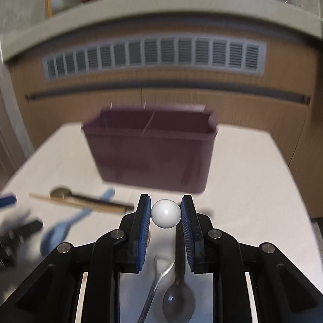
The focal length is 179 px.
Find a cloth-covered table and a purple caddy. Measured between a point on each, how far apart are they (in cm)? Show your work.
Cloth-covered table: at (253, 189), depth ≈ 26.4 cm
Purple caddy: at (152, 154), depth ≈ 23.0 cm
Offset across the image ≈ 17.1 cm
Depth offset = 26.4 - 23.0 = 3.4 cm
Total distance = √(offset across the image² + depth offset²) = √(17.1² + 3.4²) = 17.4 cm
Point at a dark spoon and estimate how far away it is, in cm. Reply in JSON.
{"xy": [177, 302], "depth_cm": 13.9}
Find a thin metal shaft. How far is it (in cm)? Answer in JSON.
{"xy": [155, 290], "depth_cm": 15.3}
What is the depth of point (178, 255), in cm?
18.7
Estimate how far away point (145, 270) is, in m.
0.174
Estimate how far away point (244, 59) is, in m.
0.325
